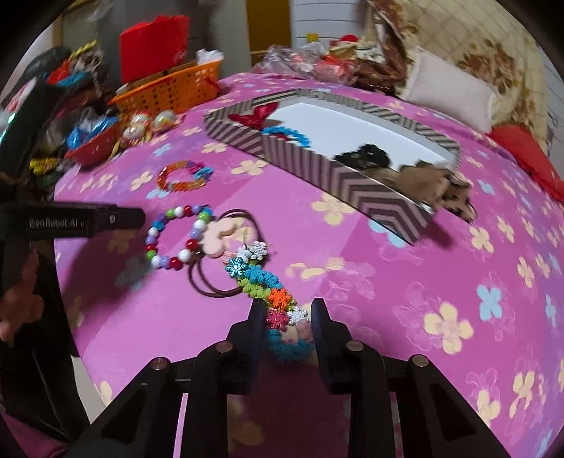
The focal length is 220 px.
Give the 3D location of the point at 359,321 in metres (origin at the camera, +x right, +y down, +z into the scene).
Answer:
(0.046, 0.044, 0.123)

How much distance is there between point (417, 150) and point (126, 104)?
0.610m

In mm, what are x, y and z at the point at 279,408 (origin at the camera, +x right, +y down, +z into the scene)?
(-2, 84, 94)

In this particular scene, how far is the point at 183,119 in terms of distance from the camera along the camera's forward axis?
1.255ft

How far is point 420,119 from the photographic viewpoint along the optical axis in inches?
13.15

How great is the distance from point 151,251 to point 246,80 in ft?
2.345

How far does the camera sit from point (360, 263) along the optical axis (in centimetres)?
14.8

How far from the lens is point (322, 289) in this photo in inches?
5.43

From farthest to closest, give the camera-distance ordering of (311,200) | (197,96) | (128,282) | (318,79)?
(318,79), (197,96), (311,200), (128,282)

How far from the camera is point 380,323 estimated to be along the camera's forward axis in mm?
121

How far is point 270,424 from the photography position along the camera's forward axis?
0.089 m

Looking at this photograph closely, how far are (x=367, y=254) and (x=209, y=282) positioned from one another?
0.377ft

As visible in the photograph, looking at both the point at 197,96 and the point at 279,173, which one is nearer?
the point at 279,173

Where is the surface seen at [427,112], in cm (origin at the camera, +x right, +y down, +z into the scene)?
(39.1, -37.8, 40.7)

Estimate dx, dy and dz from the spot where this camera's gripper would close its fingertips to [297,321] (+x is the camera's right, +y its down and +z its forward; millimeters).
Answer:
(7, 4, -9)

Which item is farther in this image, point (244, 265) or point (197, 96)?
point (197, 96)

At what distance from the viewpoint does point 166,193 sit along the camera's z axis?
21.2 cm

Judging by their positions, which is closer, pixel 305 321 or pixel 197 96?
pixel 305 321

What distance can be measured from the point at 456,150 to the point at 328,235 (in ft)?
0.879

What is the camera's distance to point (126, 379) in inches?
3.85

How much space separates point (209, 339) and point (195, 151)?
0.261 metres

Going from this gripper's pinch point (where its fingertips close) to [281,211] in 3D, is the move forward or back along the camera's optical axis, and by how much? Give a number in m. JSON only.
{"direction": "forward", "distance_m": 0.054}

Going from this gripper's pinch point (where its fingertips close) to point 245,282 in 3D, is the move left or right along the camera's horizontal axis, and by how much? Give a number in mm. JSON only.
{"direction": "left", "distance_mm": 25}

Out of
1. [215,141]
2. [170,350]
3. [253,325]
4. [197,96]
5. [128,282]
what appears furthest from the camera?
[197,96]

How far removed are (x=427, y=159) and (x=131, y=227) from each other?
0.361 metres

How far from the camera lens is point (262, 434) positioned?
0.276 ft

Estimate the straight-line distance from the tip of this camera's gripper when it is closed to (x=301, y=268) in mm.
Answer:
33
